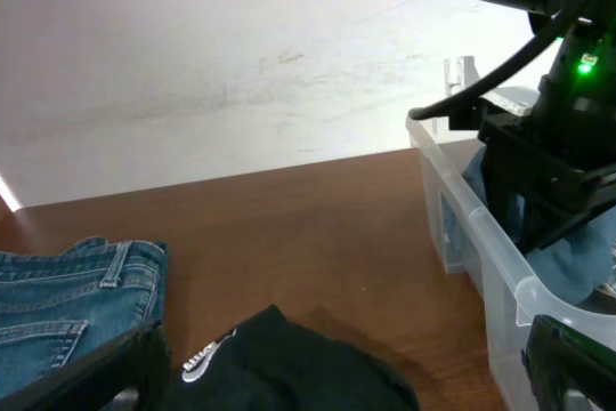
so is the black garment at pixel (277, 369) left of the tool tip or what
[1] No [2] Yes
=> 2
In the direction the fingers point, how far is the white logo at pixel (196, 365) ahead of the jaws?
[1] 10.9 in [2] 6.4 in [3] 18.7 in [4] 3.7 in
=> 4
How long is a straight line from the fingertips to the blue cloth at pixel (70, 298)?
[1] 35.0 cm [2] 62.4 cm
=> 1
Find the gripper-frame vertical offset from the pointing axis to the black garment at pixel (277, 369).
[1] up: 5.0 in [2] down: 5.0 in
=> 2
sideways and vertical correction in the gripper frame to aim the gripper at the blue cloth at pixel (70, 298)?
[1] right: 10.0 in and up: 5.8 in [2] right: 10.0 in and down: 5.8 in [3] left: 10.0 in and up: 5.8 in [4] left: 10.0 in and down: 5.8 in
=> 4
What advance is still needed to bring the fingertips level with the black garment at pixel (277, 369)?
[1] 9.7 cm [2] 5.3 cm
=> 1
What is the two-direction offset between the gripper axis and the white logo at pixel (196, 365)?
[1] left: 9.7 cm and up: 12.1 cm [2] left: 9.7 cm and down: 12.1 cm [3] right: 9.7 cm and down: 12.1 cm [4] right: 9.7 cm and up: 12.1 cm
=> 2
